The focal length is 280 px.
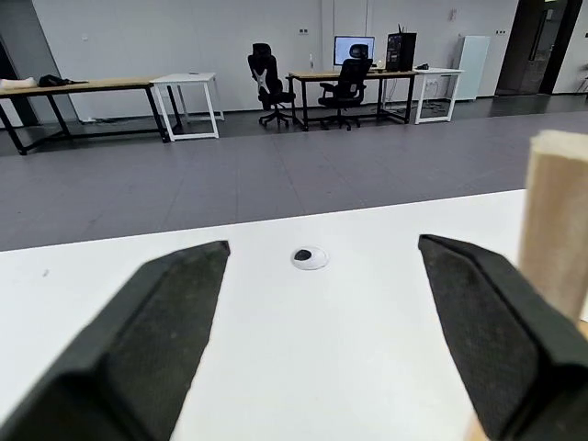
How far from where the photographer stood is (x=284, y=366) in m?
0.292

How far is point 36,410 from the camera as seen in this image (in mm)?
41

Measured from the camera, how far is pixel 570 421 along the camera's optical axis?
0.046m

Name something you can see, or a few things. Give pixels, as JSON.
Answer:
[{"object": "upright leg", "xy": [560, 221]}]

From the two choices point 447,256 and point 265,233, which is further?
point 265,233

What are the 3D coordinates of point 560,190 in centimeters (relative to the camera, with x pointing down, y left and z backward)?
(-1.8, -10.4, -11.2)

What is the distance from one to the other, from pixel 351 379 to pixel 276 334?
97 millimetres

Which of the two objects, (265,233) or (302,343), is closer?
(302,343)

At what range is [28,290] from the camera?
394 mm

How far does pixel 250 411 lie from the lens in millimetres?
258

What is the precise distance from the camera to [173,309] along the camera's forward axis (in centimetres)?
6.7

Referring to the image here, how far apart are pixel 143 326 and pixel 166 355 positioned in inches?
0.45

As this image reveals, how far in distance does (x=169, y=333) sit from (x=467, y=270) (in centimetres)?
7.4

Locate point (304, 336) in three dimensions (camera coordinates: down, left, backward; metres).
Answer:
(0.118, -0.001, -0.322)

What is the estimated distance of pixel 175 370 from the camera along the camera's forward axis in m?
0.067

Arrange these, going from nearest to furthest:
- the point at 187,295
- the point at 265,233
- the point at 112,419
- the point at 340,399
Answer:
1. the point at 112,419
2. the point at 187,295
3. the point at 340,399
4. the point at 265,233

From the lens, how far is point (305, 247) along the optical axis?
1.526 feet

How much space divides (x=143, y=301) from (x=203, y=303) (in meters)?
0.025
